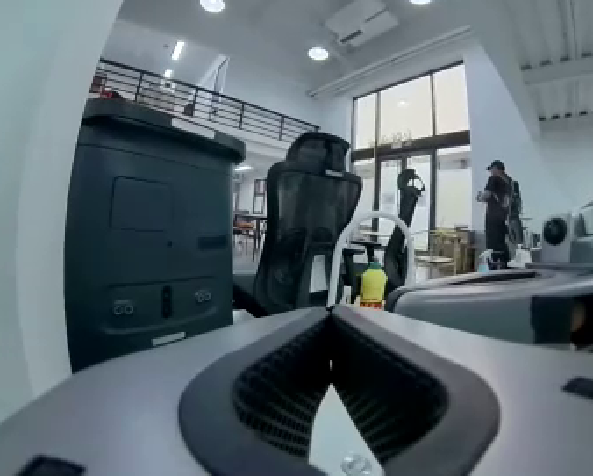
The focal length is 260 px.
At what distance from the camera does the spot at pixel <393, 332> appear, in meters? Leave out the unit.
0.086
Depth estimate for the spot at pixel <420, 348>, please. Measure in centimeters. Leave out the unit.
7.5
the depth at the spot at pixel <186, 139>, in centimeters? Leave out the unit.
64.8
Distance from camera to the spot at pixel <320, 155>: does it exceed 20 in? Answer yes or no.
yes
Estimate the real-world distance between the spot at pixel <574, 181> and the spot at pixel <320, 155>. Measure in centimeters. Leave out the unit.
461.1
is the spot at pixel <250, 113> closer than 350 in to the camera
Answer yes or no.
yes
